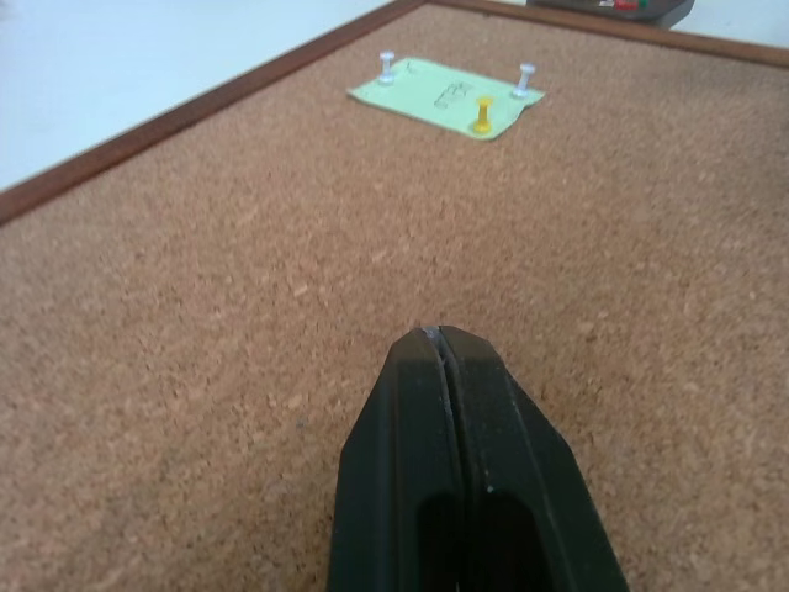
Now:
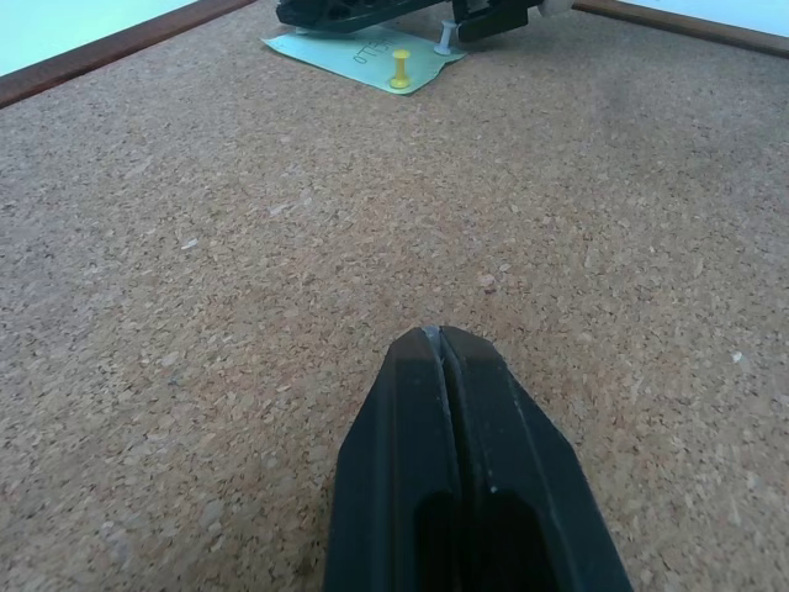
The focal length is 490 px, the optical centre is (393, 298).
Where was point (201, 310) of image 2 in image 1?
[318, 355]
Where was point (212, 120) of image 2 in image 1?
[309, 169]
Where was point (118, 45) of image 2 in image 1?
[218, 98]
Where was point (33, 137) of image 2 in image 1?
[153, 189]
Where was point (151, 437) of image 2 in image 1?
[284, 476]
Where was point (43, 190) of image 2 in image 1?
[167, 239]
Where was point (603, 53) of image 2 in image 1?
[682, 89]
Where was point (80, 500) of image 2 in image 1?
[228, 533]
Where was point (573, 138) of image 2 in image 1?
[660, 180]
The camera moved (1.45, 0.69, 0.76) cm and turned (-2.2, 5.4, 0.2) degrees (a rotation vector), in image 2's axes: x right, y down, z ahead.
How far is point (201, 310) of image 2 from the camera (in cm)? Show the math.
Match in image 1: (318, 355)
Lens distortion: small
Without the rotation = (318, 355) rotated by (2.2, -5.4, -0.2) degrees = (270, 337)
Parallax in x = 270 - 201 = 69 px
Pixels from centre = 270 - 393 = -123 px
Depth = (focal length * move right - pixels from centre * move ahead) / parallax = (490 * 1.45 - (-123) * 0.76) / 69 = (710.5 - (-93.48)) / 69 = 803.98 / 69 = 11.7 cm
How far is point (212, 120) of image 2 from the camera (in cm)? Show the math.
Match in image 1: (309, 169)
Lens distortion: small
Without the rotation = (309, 169) rotated by (2.2, -5.4, -0.2) degrees = (259, 146)
Parallax in x = 259 - 212 = 47 px
Pixels from centre = 259 - 393 = -134 px
Depth = (focal length * move right - pixels from centre * move ahead) / parallax = (490 * 1.45 - (-134) * 0.76) / 47 = (710.5 - (-101.84)) / 47 = 812.34 / 47 = 17.3 cm
